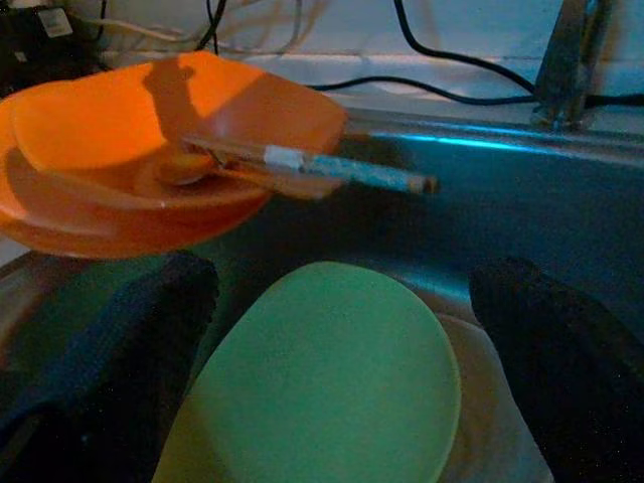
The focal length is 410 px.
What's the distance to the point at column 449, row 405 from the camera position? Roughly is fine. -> 0.21 m
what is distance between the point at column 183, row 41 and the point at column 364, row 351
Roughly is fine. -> 0.47 m
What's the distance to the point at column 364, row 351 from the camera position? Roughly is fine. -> 0.27 m
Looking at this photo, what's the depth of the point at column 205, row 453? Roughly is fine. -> 0.28 m
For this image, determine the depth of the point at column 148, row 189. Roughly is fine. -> 0.27 m
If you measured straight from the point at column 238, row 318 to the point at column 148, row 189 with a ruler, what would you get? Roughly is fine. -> 0.15 m
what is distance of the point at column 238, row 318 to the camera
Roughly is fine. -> 0.37 m
